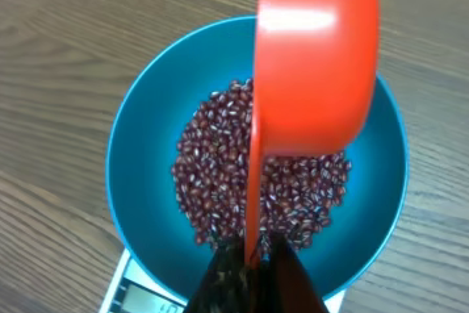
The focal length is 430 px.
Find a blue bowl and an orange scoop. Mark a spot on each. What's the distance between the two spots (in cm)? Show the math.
Blue bowl: at (208, 59), depth: about 28.1 cm
Orange scoop: at (315, 54), depth: about 8.8 cm
Gap in the image plane: about 5.2 cm
Depth gap = 28.1 - 8.8 = 19.3 cm
Straight-line distance = sqrt(gap in the image plane^2 + depth gap^2) = sqrt(5.2^2 + 19.3^2) = 20.0 cm
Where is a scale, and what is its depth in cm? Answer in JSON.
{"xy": [141, 311], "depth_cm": 29.2}
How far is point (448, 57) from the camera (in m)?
0.35
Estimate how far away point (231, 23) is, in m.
0.26
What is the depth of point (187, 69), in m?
0.28
